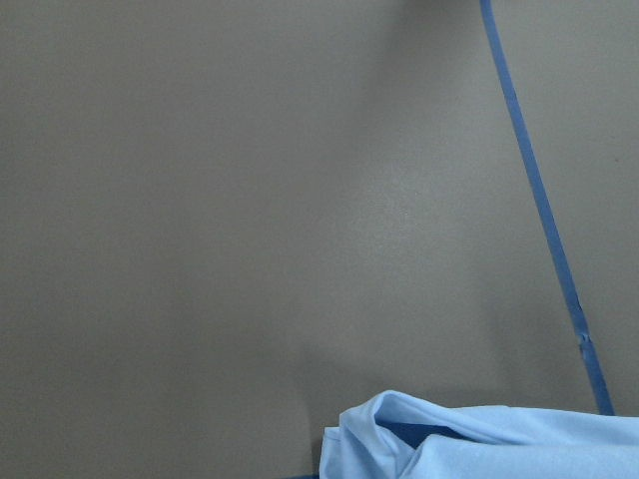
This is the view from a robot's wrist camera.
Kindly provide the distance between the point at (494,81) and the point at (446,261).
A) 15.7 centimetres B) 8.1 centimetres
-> A
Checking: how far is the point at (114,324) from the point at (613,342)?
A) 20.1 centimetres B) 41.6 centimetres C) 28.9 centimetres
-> C
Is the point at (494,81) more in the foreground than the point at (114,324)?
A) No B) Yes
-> A
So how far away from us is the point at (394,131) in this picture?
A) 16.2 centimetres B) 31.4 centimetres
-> B
